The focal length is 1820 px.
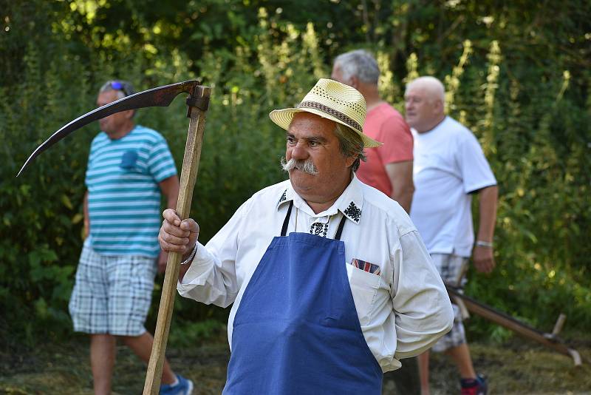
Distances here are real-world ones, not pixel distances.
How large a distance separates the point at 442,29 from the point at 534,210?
6251 mm

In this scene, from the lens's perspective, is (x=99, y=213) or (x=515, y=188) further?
(x=515, y=188)

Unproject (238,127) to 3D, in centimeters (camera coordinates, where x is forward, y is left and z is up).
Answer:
(1508, 47, 58)

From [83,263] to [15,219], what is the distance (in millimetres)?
2388

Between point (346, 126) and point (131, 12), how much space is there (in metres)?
14.5

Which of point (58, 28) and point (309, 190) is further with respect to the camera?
point (58, 28)

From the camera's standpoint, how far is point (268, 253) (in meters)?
5.95

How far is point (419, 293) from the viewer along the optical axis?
6008 mm

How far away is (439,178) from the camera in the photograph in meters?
11.4

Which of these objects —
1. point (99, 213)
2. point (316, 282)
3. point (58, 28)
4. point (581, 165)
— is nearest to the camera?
point (316, 282)

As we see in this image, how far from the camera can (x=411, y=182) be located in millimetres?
9945

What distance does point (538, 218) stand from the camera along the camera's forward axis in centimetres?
1733

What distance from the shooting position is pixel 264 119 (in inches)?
609

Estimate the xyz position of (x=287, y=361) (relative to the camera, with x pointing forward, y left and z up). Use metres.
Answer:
(5.66, 0.03, -0.51)

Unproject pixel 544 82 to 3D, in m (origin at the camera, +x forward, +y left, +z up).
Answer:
(21.30, -2.92, 1.35)

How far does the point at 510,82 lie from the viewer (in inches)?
855

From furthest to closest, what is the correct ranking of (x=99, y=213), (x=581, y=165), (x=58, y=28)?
(x=581, y=165) > (x=58, y=28) > (x=99, y=213)

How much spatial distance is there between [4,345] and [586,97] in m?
11.3

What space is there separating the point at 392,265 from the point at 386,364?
1.16ft

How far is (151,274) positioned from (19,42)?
4.98m

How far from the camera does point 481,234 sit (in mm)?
11969

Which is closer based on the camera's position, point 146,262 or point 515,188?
point 146,262

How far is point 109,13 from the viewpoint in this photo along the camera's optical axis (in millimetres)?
20312
